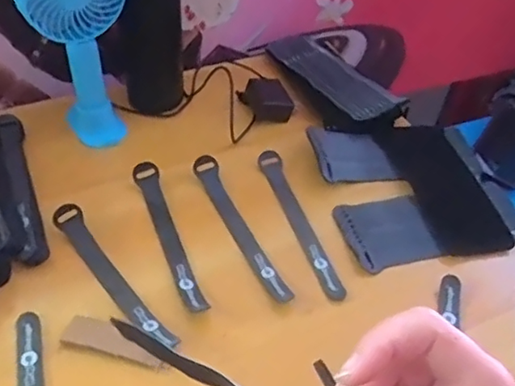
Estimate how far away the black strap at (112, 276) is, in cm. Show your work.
Opposite edges: (61, 205), (170, 346)
True size: about 15.8 cm
Size in the image = sqrt((170 - 61)^2 + (346 - 205)^2) = 178 px
Focal length: about 570 px
Distance = focal length * true size / size in the image = 570 * 15.8 / 178 = 50.6 cm
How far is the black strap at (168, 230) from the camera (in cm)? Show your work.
Opposite edges: (142, 162), (198, 312)
True size: about 15.3 cm
Size in the image = sqrt((198 - 142)^2 + (312 - 162)^2) = 160 px
Distance = focal length * true size / size in the image = 570 * 15.3 / 160 = 54.5 cm
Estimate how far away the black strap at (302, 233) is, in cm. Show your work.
Opposite edges: (264, 151), (338, 301)
True size: about 17.0 cm
Size in the image = sqrt((338 - 264)^2 + (301 - 151)^2) = 167 px
Distance = focal length * true size / size in the image = 570 * 17.0 / 167 = 58.0 cm
